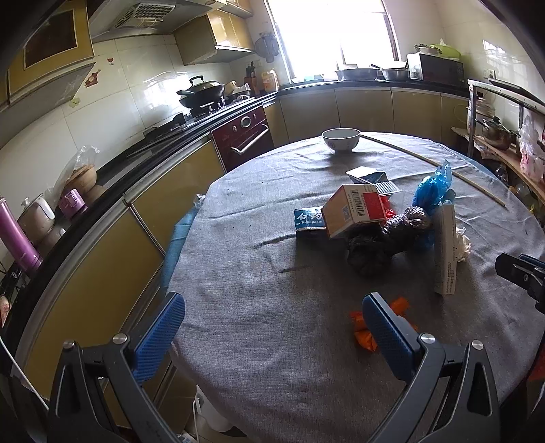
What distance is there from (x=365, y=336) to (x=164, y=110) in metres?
1.486

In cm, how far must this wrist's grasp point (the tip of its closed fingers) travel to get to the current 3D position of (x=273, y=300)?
14.3

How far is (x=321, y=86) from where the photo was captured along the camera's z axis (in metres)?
1.205

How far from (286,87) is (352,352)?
2.101m

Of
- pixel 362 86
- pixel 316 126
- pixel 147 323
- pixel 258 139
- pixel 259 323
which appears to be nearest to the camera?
pixel 147 323

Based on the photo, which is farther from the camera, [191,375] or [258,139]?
[258,139]

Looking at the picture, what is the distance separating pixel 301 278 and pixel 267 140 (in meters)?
1.047

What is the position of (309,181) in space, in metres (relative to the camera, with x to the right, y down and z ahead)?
(0.087, -0.124, 0.470)

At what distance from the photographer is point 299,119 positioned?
141.7cm

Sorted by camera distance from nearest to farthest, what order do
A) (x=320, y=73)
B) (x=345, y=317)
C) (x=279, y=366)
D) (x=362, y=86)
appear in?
(x=279, y=366) → (x=345, y=317) → (x=362, y=86) → (x=320, y=73)

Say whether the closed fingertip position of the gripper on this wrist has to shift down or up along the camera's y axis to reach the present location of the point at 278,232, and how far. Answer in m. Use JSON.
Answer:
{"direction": "up", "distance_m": 0.037}

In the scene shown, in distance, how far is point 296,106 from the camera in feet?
4.454

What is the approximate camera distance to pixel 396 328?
2.82 inches

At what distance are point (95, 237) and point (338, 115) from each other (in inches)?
61.83

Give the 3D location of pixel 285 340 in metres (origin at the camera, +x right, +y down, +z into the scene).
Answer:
(0.015, 0.121, 0.218)

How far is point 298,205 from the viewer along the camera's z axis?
0.408m

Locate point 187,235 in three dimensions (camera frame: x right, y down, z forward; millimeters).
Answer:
(-177, 3, 415)

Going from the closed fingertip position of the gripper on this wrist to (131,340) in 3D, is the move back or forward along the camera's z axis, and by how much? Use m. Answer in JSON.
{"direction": "back", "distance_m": 0.068}

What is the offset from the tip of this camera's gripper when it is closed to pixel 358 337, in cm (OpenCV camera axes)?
(9.0, 7.3, 5.5)

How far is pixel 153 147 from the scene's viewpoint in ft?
2.148

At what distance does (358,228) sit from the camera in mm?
223

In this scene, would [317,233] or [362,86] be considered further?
[362,86]

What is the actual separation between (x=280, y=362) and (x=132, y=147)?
1181mm

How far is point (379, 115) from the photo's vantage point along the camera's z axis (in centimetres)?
118.9

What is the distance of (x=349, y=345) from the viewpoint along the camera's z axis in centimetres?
19.3

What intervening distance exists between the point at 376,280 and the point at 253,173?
0.457m

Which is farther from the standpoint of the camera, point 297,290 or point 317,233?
point 317,233
